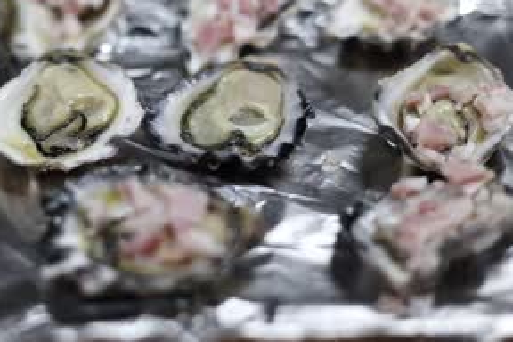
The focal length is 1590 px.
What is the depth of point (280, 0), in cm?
70.7
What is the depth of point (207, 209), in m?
0.607
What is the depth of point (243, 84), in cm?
66.4
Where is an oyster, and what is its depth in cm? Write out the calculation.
Pixel: (145, 236)
Endpoints: (48, 241), (262, 227)
Span in the image = √((262 - 48)² + (241 - 227)²) = 214 px
Actual span ≈ 8.0 cm
Distance from the camera = focal length · actual span / span in the image = 1590 · 8.0 / 214 = 59.4 cm
